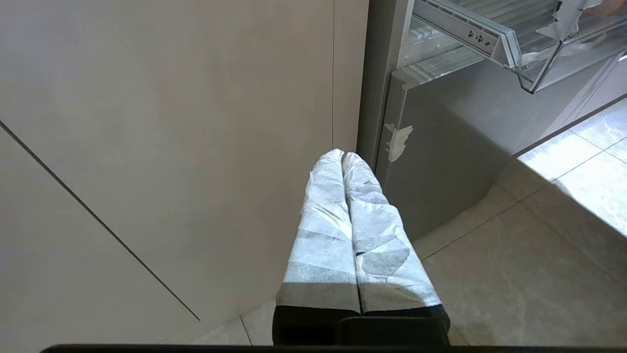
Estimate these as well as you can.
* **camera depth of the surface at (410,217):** 40.7 inches
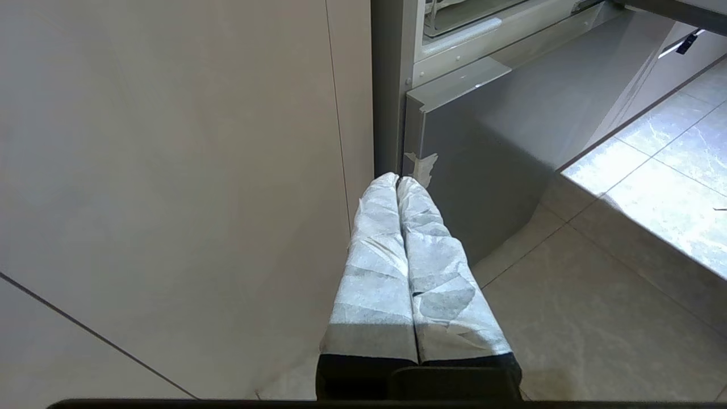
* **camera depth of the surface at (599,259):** 51.3 inches
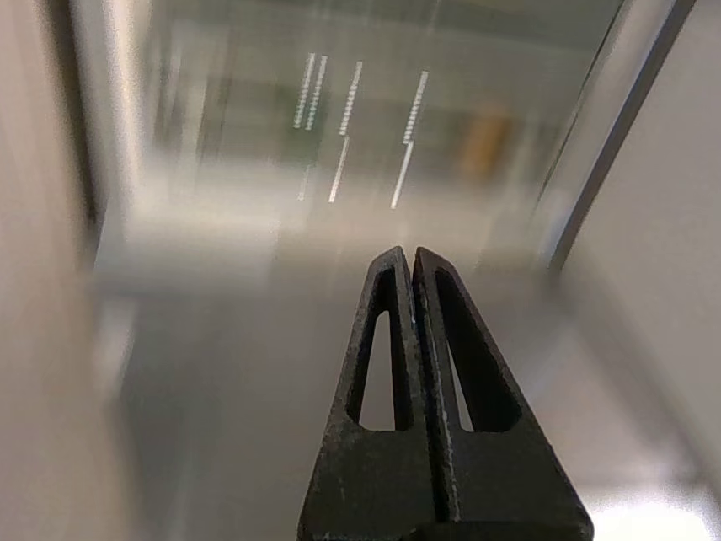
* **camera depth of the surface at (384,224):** 26.9 inches
